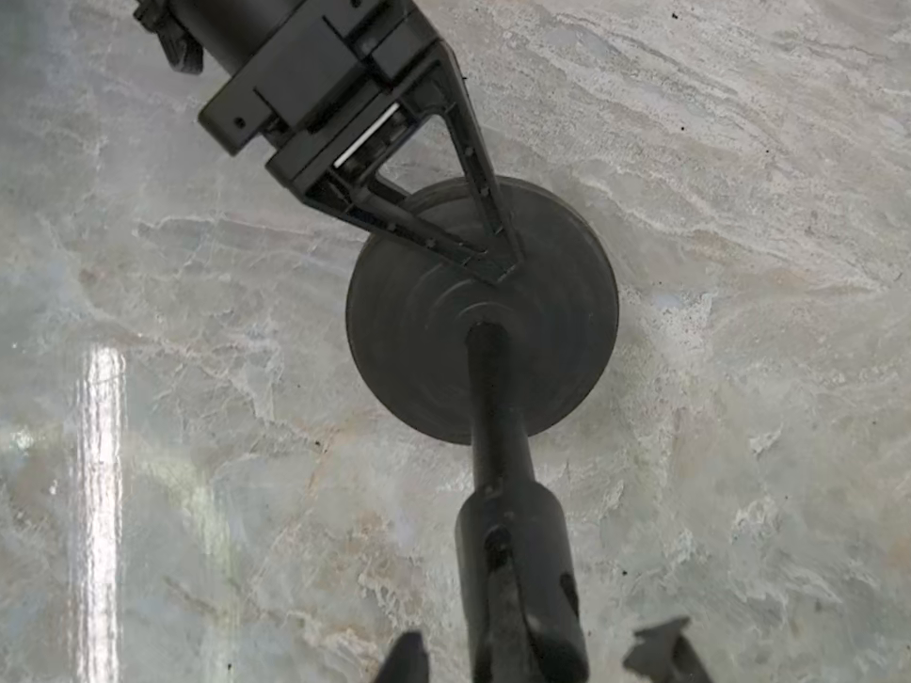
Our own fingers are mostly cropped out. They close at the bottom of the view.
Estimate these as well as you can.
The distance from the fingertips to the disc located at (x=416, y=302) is 16.1 centimetres.
